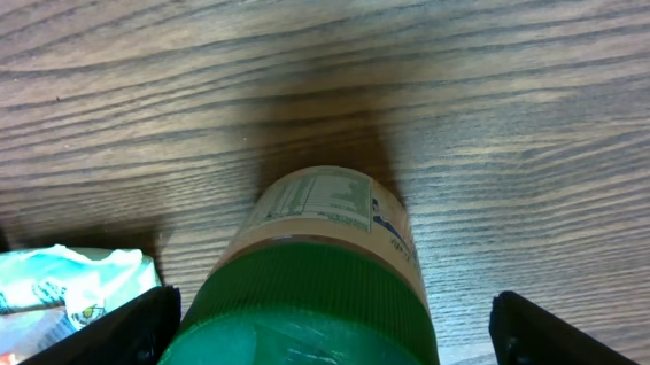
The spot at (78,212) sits 16.9 cm from the camera.
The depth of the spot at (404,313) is 7.9 cm.
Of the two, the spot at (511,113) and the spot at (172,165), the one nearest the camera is the spot at (511,113).
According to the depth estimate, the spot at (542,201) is 14.3 cm from the camera.
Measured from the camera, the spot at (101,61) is 14.2 cm away.
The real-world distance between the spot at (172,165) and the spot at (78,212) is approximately 5.3 cm.
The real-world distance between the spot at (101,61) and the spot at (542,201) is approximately 17.9 cm.
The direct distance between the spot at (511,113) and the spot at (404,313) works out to 9.1 cm.
